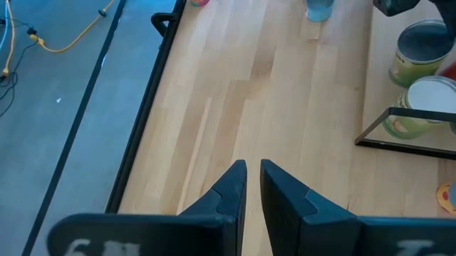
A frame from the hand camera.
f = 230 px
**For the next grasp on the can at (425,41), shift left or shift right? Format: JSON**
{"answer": "right"}

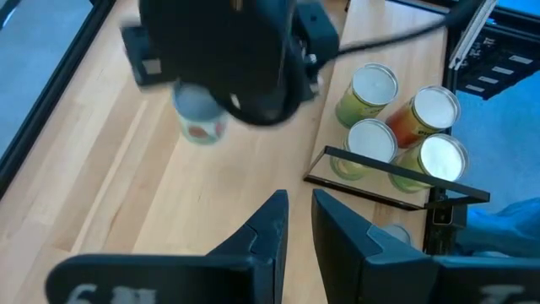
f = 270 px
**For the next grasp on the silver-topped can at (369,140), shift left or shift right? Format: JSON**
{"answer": "right"}

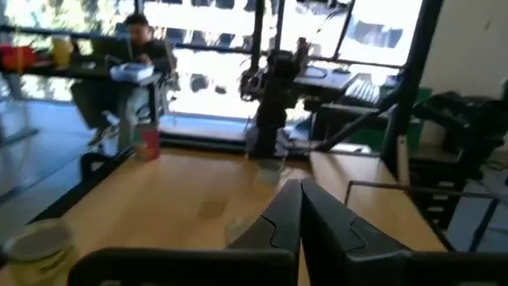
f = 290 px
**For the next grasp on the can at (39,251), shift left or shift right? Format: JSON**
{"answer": "left"}

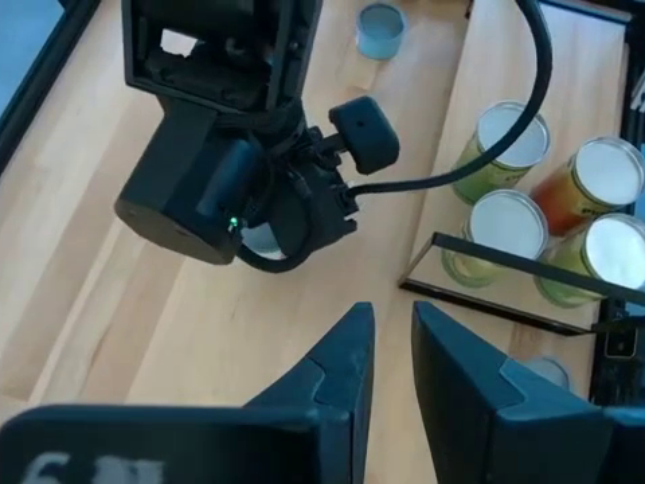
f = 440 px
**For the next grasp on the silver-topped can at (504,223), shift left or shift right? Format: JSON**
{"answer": "right"}

